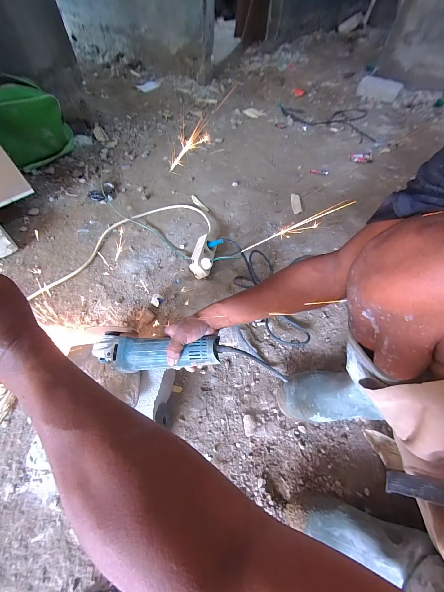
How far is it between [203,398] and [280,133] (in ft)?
4.637

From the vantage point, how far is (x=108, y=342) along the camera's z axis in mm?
441

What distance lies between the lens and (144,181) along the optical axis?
980 millimetres

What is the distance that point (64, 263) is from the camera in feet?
2.356

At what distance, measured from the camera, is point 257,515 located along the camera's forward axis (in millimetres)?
157

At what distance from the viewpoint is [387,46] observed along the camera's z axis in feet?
4.204

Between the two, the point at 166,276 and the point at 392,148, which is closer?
the point at 166,276

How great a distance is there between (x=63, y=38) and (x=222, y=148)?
2.414 feet

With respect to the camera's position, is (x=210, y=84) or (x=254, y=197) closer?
(x=254, y=197)

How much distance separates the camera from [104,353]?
427mm

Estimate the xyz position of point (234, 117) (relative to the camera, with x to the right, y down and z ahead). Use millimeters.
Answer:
(75, -1069, 1360)

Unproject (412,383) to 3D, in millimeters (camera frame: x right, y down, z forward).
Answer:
(208, 95, 249)

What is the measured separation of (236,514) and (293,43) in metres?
2.505

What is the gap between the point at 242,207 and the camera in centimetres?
91.6

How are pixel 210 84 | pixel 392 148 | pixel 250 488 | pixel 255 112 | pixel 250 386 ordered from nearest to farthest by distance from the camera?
pixel 250 488
pixel 250 386
pixel 392 148
pixel 255 112
pixel 210 84

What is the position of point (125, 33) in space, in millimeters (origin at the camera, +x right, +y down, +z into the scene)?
(-667, -1811, 1568)

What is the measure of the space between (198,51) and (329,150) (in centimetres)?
104.8

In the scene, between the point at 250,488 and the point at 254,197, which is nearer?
the point at 250,488

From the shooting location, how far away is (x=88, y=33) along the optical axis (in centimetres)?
166.2

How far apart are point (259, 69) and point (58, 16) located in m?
1.373

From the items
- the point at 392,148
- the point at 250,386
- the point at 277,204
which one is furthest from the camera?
the point at 392,148

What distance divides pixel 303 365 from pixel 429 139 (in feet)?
4.647

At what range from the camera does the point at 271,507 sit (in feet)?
1.370
